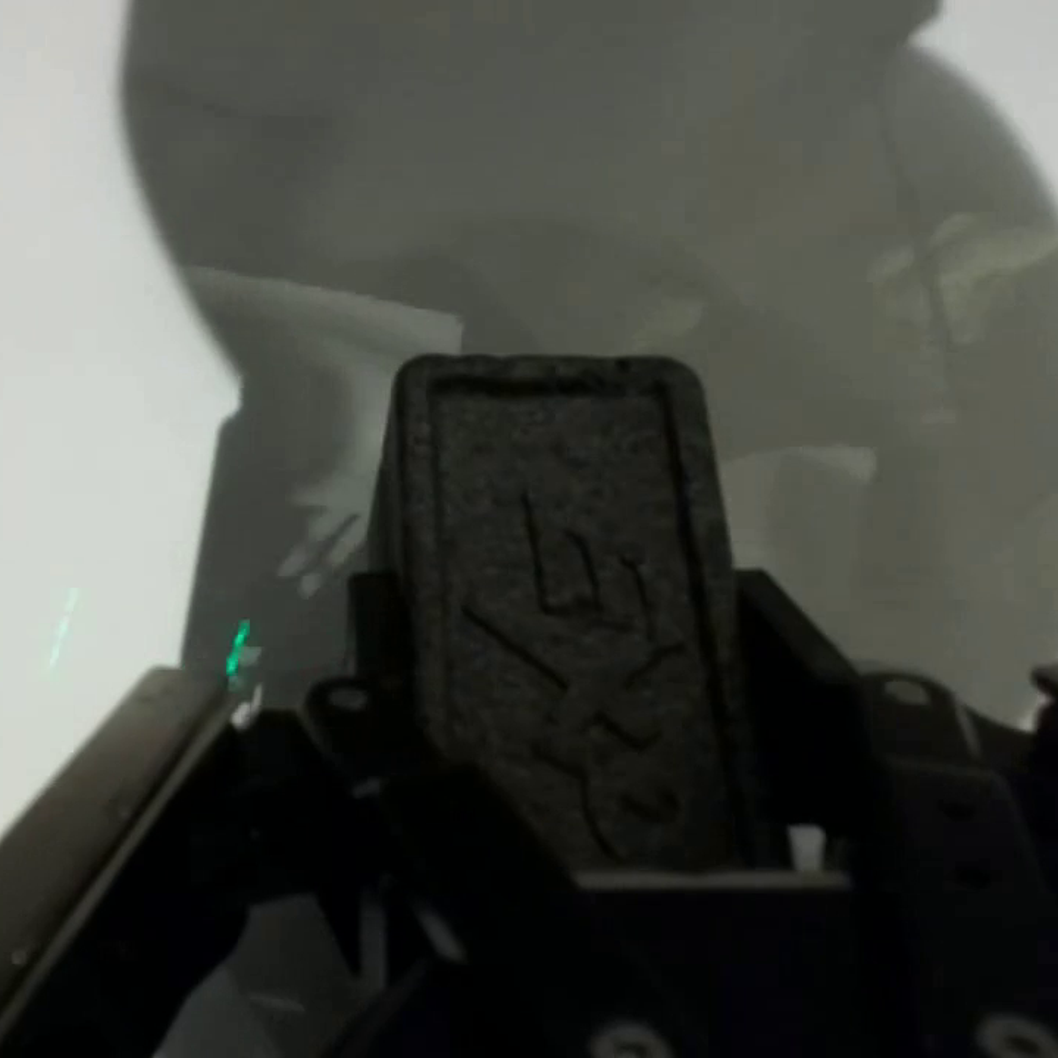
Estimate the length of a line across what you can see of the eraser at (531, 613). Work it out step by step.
True size ~ 4.4 cm
Endpoints: (408, 618), (732, 606)
Apparent size = sqrt((732 - 408)**2 + (618 - 606)**2) = 324 px
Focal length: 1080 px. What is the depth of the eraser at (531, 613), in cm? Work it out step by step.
Depth = focal length * true size / apparent size = 1080 * 4.4 / 324 = 14.7 cm
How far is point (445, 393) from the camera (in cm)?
16.4
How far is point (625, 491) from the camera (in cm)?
15.7
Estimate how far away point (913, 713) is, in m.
0.121
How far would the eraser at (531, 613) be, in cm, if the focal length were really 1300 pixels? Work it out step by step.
Depth = focal length * true size / apparent size = 1300 * 4.4 / 324 = 17.7 cm
